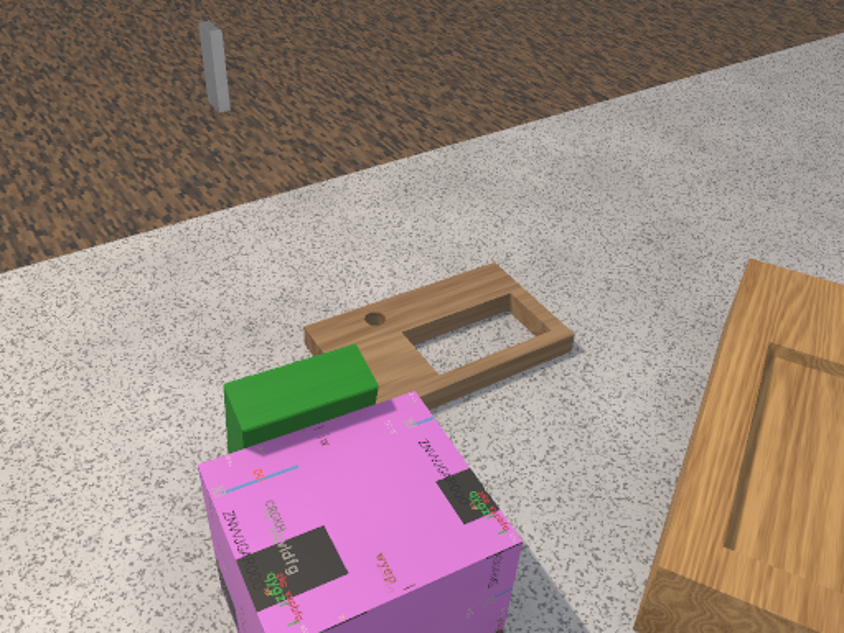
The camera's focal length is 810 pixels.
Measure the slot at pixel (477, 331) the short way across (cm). 3.5 cm.
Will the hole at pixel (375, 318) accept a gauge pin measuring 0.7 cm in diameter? Yes.
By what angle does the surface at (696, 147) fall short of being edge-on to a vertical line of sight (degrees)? 90°.
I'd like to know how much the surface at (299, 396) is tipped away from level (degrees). 12°.
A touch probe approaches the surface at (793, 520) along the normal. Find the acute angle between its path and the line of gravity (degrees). 0°.
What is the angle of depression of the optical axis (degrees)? 40°.
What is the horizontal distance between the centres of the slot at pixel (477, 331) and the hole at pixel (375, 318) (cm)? 5.2 cm.
